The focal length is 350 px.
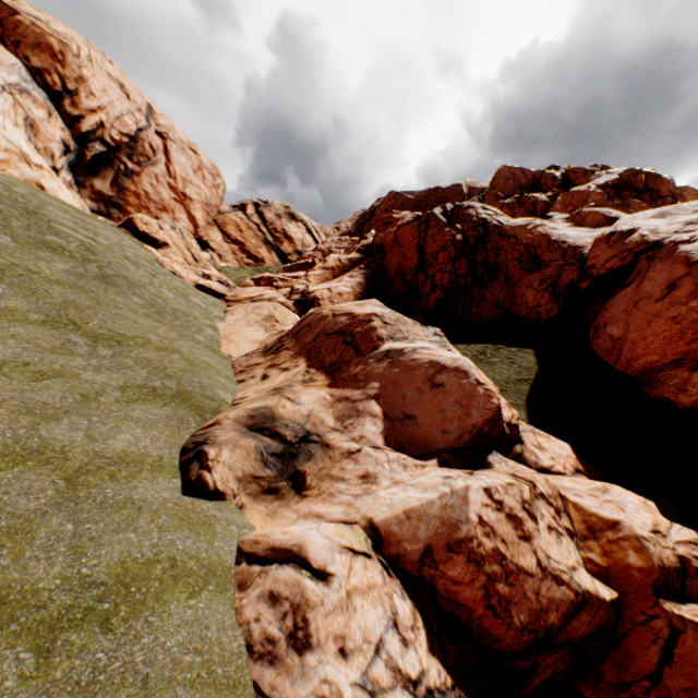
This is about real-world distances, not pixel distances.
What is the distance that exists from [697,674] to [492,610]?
18.2ft

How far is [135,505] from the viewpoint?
7.23 meters

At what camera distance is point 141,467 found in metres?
8.22

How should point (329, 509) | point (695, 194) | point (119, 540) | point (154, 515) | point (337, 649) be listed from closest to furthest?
point (337, 649)
point (119, 540)
point (154, 515)
point (329, 509)
point (695, 194)

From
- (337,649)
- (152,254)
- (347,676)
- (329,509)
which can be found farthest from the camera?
(152,254)

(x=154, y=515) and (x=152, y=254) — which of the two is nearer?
(x=154, y=515)

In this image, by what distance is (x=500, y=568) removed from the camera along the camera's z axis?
764cm

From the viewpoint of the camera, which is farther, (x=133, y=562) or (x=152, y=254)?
(x=152, y=254)

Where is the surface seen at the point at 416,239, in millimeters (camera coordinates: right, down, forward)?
(6504, -10629, 33844)

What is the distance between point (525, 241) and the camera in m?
30.1

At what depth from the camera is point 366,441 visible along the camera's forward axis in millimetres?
10680

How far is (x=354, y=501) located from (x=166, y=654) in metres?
4.75

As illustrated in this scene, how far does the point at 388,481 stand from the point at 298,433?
3296 millimetres

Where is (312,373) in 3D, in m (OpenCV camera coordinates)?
(-1.44, 0.97, 13.75)

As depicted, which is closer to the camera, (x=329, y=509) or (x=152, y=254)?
(x=329, y=509)

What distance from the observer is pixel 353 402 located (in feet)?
39.3

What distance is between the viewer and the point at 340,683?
545cm

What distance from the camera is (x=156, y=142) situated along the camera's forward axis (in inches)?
1633

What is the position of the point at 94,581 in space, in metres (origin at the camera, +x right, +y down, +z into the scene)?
(-4.17, 3.82, 5.72)

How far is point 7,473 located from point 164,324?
10.1m

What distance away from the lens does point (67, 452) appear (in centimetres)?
766

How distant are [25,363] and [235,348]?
10033 mm

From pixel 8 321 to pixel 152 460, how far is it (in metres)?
6.73
